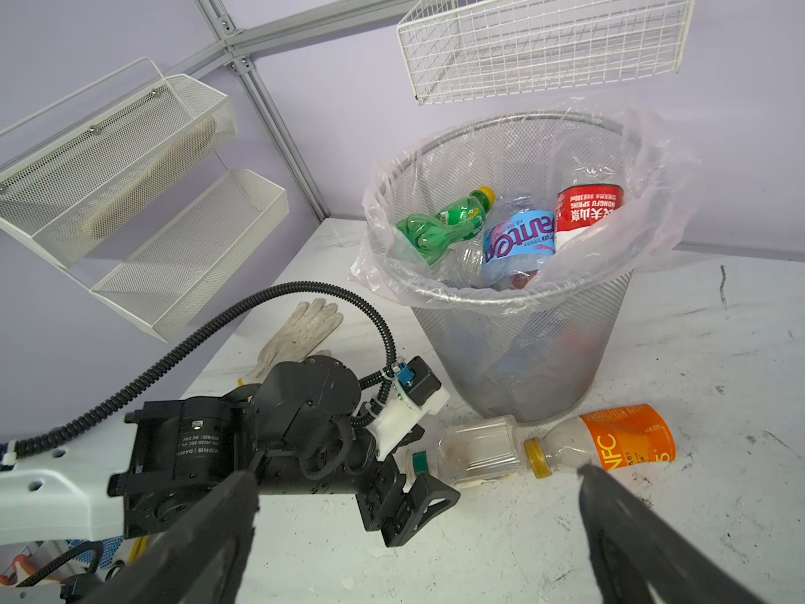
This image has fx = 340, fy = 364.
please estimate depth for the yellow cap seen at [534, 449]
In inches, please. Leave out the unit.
15.5
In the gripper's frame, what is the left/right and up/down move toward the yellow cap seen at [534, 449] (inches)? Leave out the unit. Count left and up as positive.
[-5.7, -9.6]
